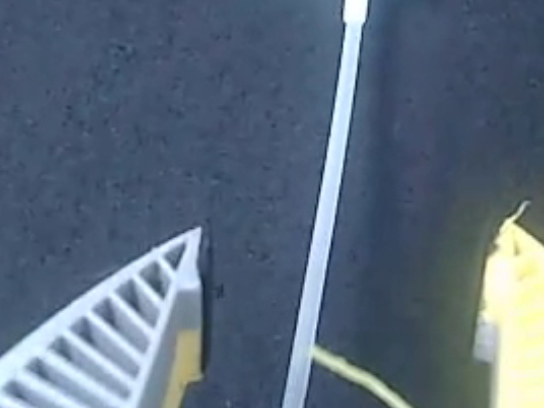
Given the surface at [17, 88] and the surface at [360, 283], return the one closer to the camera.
The surface at [360, 283] is nearer.
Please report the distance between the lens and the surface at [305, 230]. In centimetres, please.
17 centimetres.
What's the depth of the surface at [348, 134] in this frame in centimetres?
Somewhere near 18 centimetres.
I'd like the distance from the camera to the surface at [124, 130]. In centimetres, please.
The camera is 19 centimetres from the surface at [124, 130].
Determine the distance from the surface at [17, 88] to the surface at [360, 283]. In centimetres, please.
It's about 8 centimetres.
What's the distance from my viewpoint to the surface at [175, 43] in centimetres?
About 19 centimetres from the camera.
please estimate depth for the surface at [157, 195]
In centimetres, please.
I'd say 18 centimetres.
